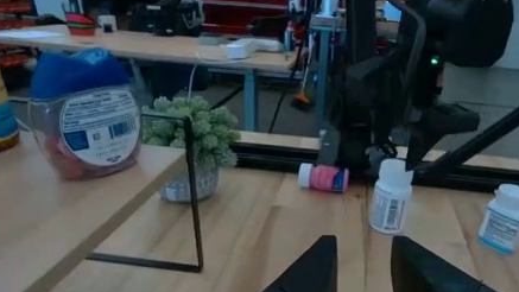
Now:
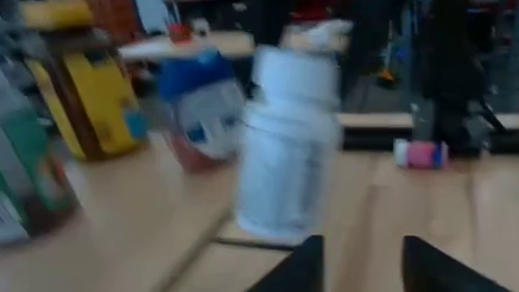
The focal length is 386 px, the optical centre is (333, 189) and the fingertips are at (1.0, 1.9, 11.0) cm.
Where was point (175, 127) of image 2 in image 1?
[50, 129]
